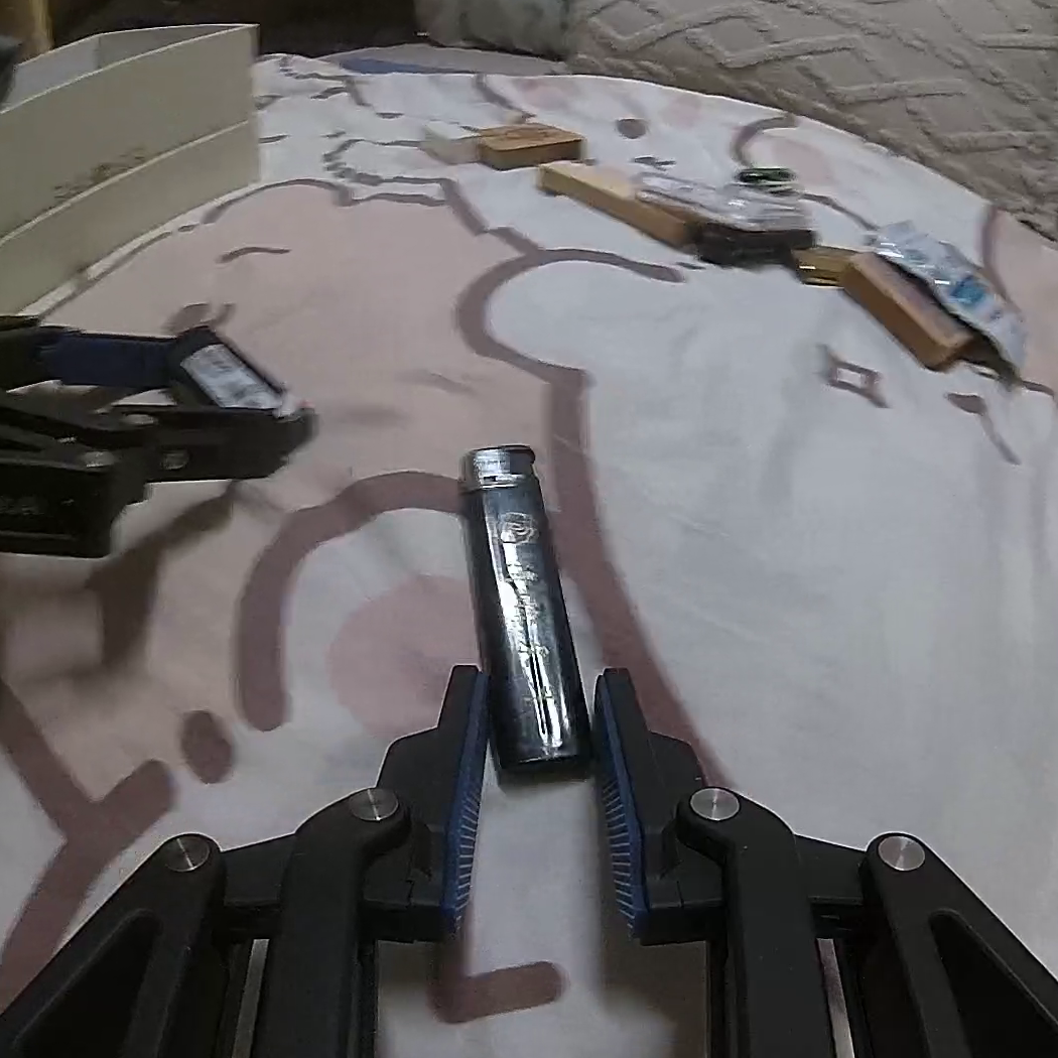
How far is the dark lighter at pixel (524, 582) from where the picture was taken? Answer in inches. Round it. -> 5in
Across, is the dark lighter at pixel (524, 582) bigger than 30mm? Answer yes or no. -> no
